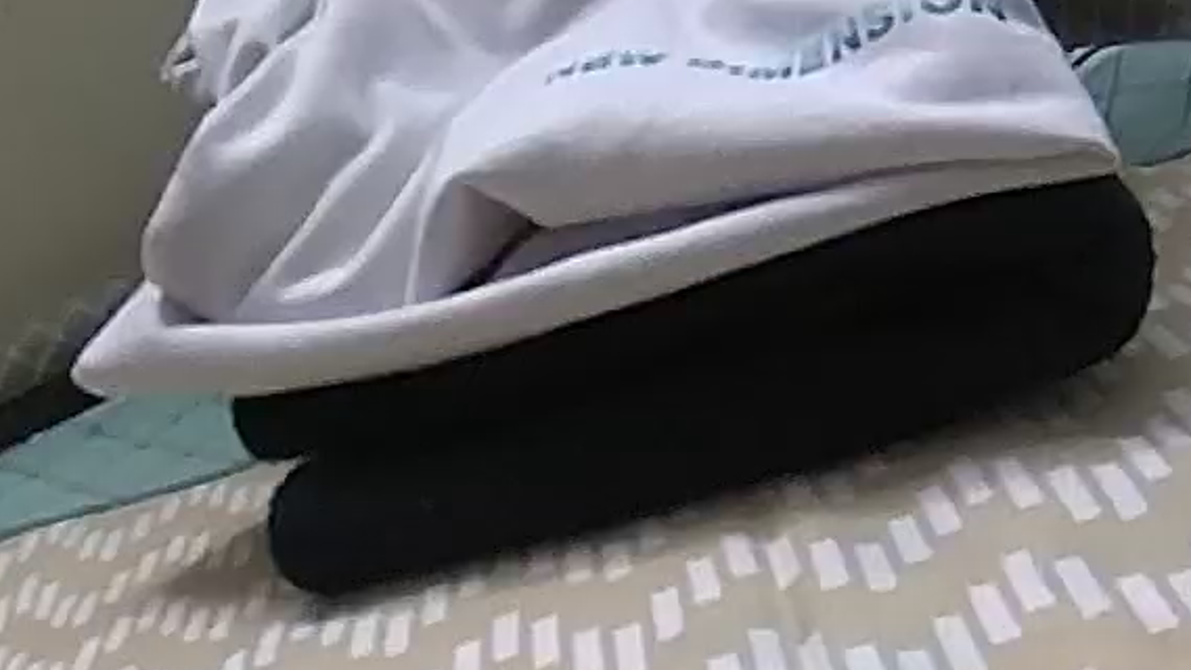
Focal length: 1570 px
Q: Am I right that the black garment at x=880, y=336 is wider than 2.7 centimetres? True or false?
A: true
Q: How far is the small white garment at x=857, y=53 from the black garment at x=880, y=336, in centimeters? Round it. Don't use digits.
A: six centimetres
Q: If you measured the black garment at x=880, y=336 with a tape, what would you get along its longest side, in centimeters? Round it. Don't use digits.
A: eighteen centimetres
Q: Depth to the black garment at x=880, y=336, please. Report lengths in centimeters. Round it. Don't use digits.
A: twenty-eight centimetres
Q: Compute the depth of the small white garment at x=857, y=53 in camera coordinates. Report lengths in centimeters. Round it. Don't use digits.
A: twenty-eight centimetres
